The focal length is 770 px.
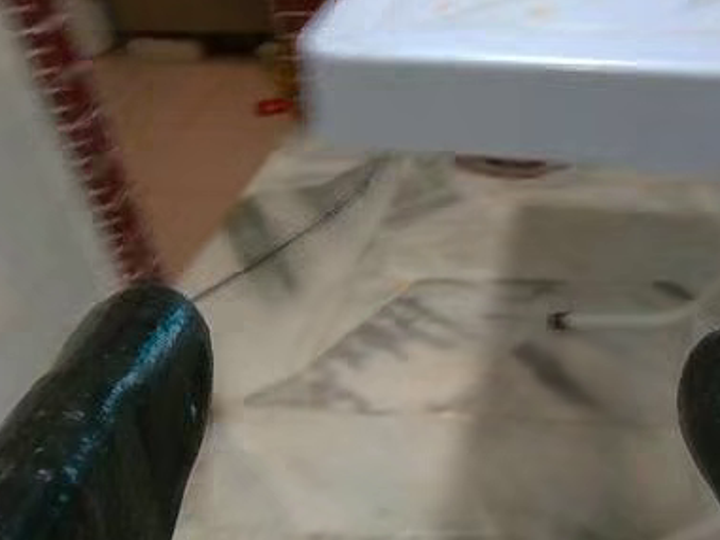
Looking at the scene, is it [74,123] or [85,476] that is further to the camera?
[74,123]

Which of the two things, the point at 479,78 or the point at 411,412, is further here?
the point at 411,412

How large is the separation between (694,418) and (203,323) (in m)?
0.067

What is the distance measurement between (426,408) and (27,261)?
559mm

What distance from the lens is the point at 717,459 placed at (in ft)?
0.306

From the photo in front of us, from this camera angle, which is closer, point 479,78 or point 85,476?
point 85,476

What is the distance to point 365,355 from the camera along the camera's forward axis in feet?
3.891

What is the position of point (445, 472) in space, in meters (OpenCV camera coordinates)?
(0.111, 0.268, 0.999)

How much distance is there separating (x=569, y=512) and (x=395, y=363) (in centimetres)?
35.3

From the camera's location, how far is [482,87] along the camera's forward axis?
11.73 inches

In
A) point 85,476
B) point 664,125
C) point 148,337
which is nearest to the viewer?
point 85,476

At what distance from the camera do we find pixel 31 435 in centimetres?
6.8

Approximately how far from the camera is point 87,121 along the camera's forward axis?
82.1 cm

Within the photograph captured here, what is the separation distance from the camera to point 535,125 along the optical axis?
0.298 meters

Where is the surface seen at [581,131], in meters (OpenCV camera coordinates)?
(0.085, -0.053, 0.294)

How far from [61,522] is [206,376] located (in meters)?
0.041

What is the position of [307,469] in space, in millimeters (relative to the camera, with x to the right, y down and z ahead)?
(-72, 269, 1030)

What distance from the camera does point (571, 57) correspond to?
0.290m

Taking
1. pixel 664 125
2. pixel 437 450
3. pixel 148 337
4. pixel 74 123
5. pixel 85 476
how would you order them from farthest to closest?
1. pixel 437 450
2. pixel 74 123
3. pixel 664 125
4. pixel 148 337
5. pixel 85 476

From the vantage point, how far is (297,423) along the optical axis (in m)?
1.096

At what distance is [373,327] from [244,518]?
0.377 meters

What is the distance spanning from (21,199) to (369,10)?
56.2cm

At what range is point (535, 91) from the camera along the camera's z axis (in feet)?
0.958
